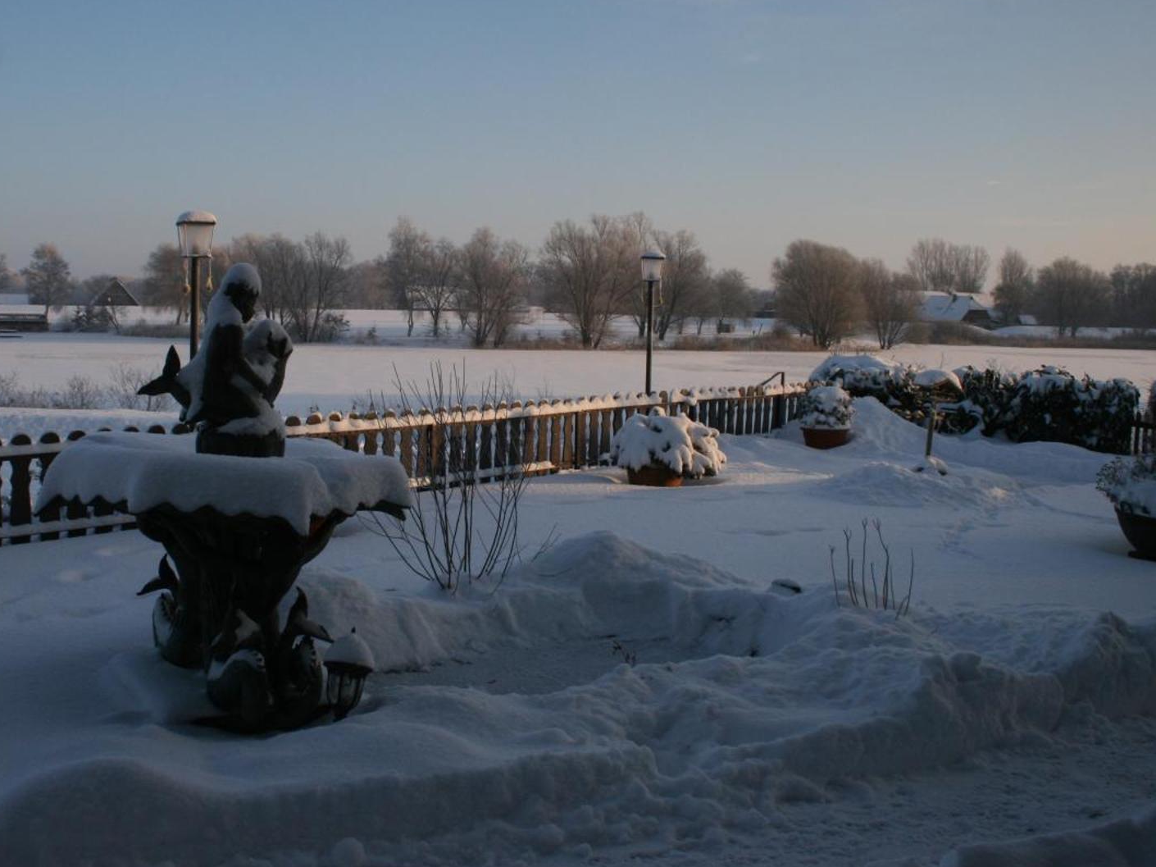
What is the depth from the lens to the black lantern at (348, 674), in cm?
434.8
